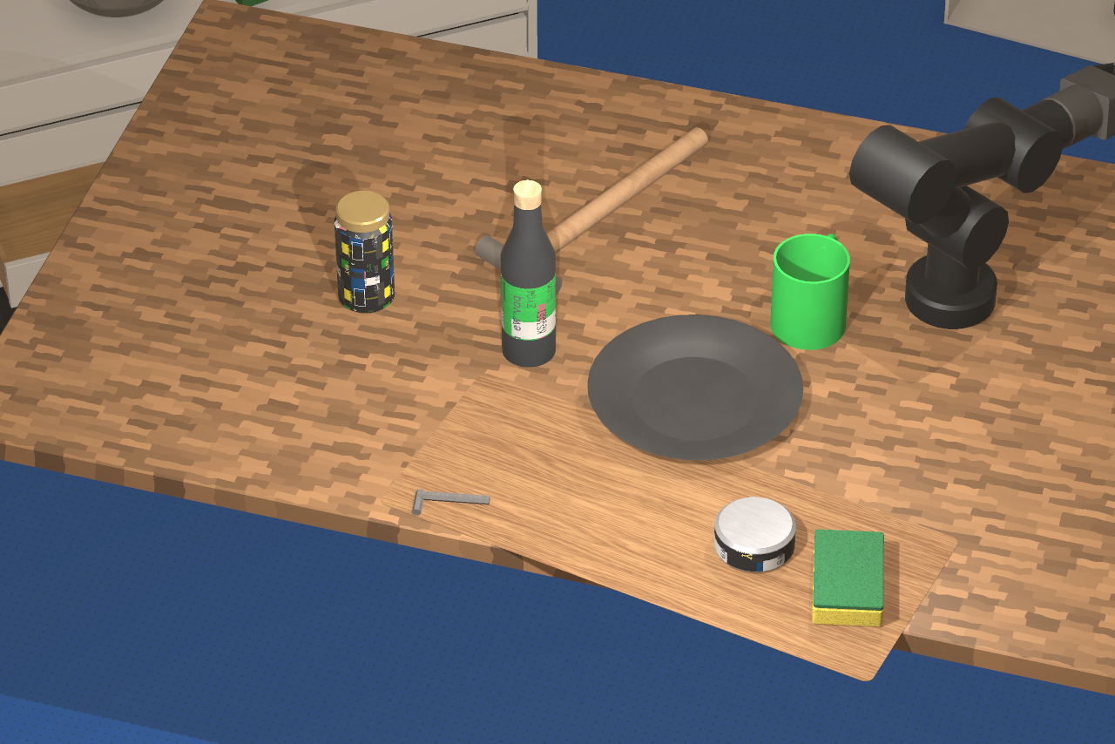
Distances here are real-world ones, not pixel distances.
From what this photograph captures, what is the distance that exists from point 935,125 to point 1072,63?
0.273m

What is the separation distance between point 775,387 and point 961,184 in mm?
300

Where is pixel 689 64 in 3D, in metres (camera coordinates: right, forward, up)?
(0.207, 6.167, 0.481)

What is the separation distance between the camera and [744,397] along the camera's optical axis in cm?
431.1

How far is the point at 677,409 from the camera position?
4297 mm

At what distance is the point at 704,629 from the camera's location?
207.06 inches

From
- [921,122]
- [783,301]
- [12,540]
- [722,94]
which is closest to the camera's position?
[783,301]

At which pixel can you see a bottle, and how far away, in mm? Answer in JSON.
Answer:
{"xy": [528, 283], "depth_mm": 4272}

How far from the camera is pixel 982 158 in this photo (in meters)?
4.280

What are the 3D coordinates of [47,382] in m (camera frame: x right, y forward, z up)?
(-0.562, 4.337, -0.012)

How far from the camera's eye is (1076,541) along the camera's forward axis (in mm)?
4151

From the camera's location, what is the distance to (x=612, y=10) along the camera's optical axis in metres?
6.272

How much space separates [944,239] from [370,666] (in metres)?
1.235

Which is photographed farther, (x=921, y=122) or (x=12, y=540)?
(x=921, y=122)

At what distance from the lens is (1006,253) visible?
449.7cm

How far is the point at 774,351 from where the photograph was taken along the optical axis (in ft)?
14.251

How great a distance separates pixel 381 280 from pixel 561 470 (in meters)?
0.329

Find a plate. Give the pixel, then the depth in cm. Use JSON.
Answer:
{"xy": [695, 387], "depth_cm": 432.3}

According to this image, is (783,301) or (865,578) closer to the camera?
(865,578)
